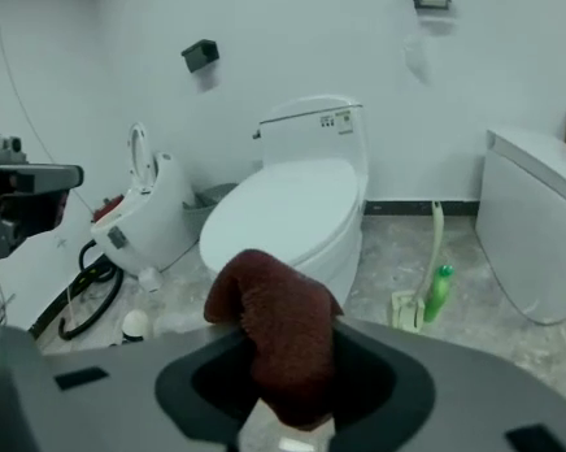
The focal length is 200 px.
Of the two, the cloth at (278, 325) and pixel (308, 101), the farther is pixel (308, 101).
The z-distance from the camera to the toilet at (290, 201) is 430 mm.
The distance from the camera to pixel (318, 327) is 73 mm.
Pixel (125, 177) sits 1372 mm from the camera.
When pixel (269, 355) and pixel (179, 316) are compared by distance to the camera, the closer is pixel (269, 355).
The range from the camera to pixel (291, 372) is 65 mm.
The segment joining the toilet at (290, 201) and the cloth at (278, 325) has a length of 367 mm.
